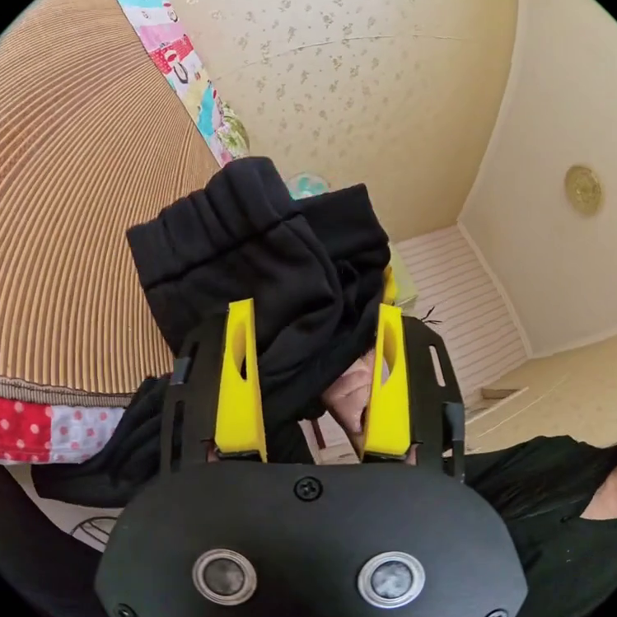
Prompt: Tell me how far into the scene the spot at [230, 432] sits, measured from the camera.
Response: 65 millimetres

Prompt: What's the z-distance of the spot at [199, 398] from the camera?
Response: 73 millimetres

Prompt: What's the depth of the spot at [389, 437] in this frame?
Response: 62 millimetres

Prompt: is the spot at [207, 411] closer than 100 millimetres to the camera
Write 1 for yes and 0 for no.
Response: 1

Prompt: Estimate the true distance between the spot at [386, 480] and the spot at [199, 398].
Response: 64 millimetres

